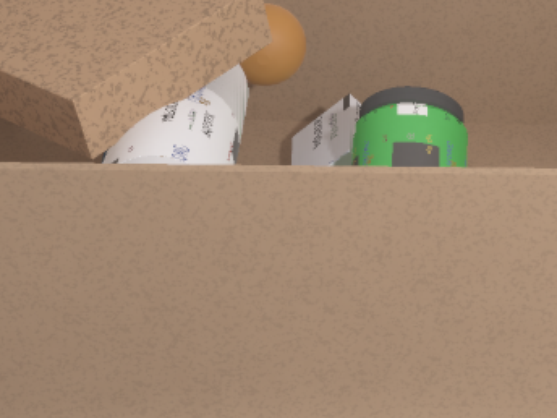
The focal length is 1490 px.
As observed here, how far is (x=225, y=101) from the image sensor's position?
1073mm

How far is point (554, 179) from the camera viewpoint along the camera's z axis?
86.9cm

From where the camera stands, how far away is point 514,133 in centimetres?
129.8

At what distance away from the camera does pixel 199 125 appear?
1.016 meters

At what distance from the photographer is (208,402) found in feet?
3.226

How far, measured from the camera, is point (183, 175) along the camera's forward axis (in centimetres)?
87.8

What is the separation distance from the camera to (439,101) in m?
1.117

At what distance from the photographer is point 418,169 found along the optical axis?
0.874m
